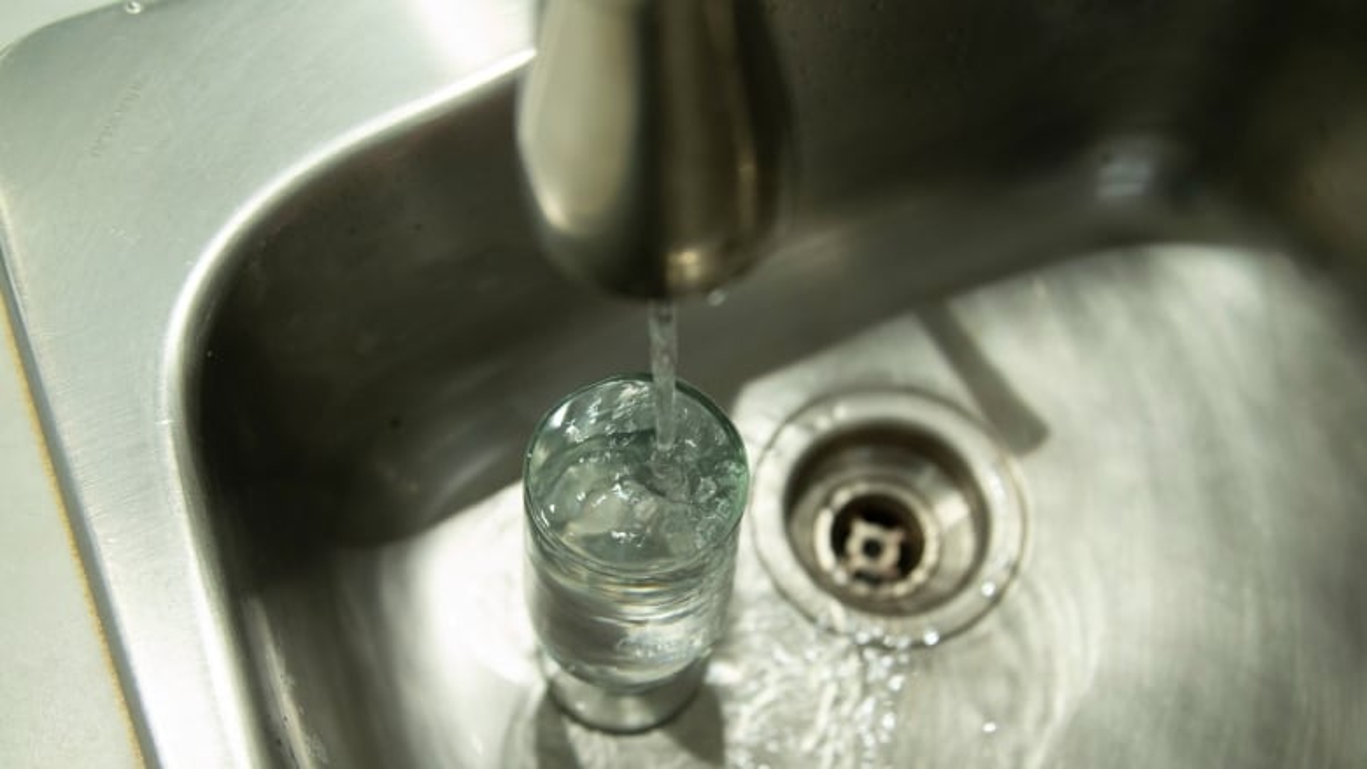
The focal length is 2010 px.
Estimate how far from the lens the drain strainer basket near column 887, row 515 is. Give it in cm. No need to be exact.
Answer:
About 82 centimeters.
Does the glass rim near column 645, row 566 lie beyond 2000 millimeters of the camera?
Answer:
No.
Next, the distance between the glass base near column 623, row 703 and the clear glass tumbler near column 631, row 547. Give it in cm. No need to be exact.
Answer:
About 8 centimeters.
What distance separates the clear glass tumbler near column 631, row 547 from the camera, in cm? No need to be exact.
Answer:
About 70 centimeters.
